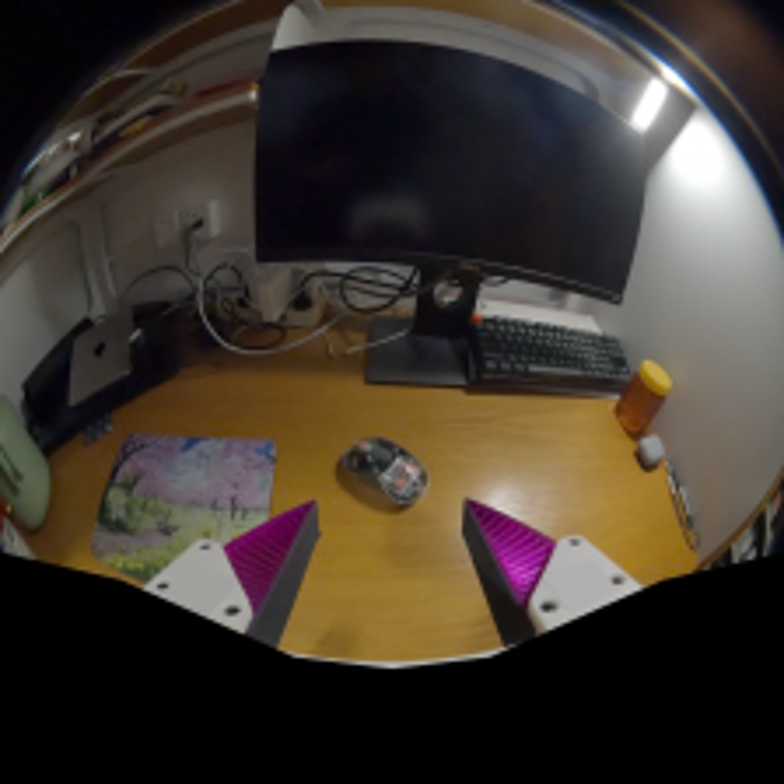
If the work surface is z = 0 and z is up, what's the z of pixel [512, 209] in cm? 27.4 centimeters
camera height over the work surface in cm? 30.8 centimeters
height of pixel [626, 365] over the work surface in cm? 5.2 centimeters
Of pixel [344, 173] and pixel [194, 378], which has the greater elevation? Pixel [344, 173]
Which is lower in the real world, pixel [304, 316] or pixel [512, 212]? Pixel [304, 316]
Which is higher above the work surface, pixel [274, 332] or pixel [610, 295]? Pixel [610, 295]
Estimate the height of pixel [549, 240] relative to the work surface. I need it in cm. 24.5 centimeters
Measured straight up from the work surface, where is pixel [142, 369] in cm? 3.3 centimeters
